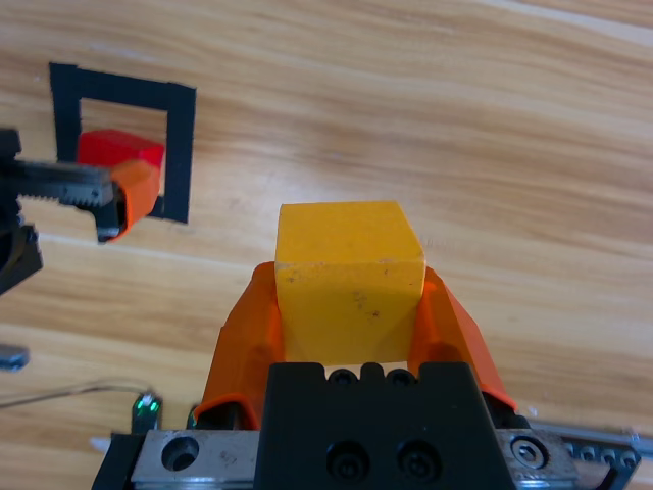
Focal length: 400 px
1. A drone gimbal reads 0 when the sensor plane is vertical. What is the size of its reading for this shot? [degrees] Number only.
70
